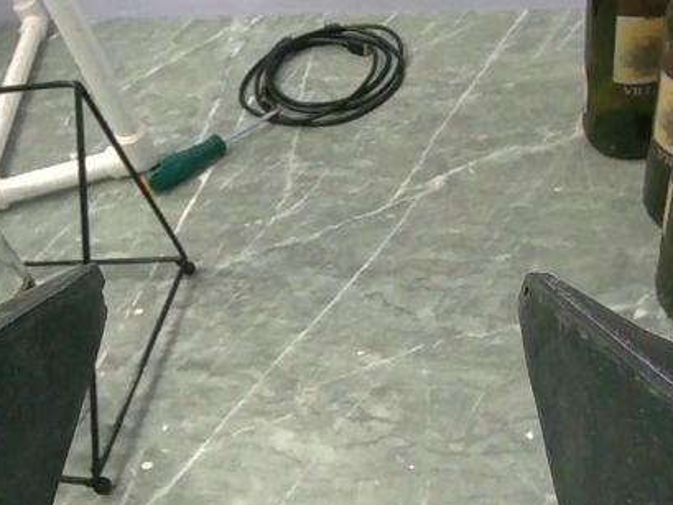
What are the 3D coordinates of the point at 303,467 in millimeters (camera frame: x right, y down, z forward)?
(-22, 144, 494)

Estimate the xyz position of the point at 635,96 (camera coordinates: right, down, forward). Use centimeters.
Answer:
(23.3, -12.2, 54.7)

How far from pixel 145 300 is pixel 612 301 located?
14.91 inches

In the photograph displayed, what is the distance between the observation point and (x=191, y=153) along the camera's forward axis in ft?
2.31

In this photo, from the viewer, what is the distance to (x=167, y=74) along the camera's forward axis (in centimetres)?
84.6

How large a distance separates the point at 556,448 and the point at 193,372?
46.5 centimetres

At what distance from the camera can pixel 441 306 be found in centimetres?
55.2

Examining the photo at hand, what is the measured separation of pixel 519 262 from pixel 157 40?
1.915 ft

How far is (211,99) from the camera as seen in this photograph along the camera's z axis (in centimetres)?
79.2

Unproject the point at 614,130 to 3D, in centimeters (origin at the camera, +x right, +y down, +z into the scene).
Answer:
(23.1, -10.1, 58.5)

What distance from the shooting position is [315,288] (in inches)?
23.22

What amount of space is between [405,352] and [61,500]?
0.27m

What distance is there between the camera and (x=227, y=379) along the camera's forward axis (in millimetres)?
552

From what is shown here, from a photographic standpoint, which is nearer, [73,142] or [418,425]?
[418,425]

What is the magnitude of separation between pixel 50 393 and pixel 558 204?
1.715 ft

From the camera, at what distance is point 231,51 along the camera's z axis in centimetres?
84.8

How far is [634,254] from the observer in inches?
21.37

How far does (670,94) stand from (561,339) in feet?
1.29

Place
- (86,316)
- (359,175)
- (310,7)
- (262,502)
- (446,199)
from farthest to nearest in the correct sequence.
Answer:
1. (310,7)
2. (359,175)
3. (446,199)
4. (262,502)
5. (86,316)

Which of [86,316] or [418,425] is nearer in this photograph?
[86,316]

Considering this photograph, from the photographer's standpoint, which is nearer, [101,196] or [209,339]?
[209,339]

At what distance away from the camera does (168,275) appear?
2.082 feet

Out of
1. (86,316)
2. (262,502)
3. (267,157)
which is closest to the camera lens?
(86,316)
